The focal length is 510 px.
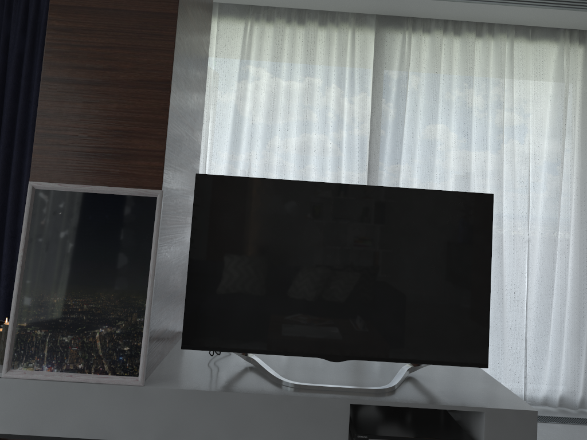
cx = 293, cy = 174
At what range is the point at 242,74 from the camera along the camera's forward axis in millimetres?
3438

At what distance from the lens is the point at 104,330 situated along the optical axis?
183 centimetres

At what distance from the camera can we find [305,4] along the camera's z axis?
3.36m

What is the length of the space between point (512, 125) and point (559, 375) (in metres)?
1.68

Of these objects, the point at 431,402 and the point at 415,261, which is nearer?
the point at 431,402

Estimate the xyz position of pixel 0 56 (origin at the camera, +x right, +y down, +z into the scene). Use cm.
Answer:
(-193, -78, 333)

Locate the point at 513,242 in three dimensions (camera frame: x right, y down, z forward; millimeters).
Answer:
(1479, 452, 3405)

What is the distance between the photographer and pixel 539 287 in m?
3.41

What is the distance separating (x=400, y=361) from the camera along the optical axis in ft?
6.63

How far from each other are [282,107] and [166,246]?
1.70 m

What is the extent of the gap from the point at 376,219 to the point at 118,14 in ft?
4.28

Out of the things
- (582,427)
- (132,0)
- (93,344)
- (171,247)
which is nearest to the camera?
(93,344)

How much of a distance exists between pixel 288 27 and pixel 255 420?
2.60m

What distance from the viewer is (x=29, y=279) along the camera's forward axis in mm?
1848

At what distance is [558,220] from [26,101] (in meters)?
3.62

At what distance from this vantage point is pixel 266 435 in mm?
1792

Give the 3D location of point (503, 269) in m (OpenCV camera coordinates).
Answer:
(1.41, 0.64, 3.39)

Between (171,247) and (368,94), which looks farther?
(368,94)

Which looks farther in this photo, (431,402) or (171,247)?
(171,247)

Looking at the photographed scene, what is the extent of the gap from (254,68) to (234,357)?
79.0 inches

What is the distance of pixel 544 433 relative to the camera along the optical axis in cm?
292

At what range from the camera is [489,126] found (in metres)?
3.50

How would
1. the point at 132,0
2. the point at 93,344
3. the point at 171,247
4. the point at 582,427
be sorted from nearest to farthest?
the point at 93,344 → the point at 132,0 → the point at 171,247 → the point at 582,427
